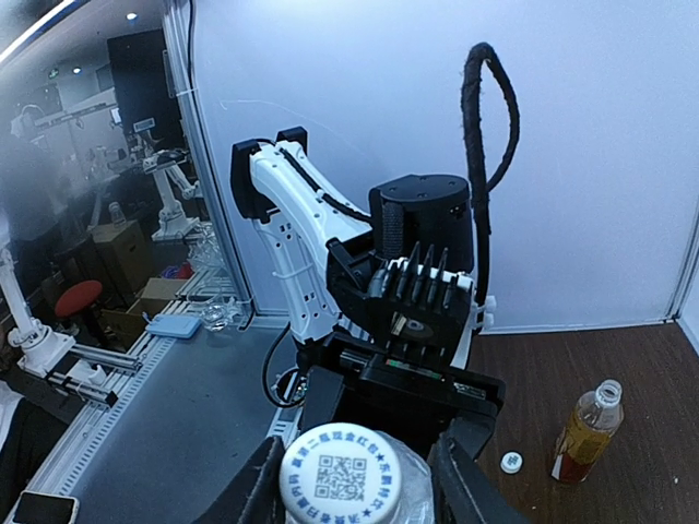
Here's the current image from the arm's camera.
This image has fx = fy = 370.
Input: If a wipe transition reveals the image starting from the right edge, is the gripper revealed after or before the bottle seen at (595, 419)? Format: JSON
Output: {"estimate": "after"}
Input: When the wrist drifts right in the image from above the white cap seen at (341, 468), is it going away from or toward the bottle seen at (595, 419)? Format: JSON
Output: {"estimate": "toward"}
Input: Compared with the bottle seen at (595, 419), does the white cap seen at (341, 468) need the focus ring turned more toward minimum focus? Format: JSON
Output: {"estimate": "yes"}
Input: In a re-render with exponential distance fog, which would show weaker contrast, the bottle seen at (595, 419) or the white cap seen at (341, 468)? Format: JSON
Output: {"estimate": "the bottle"}
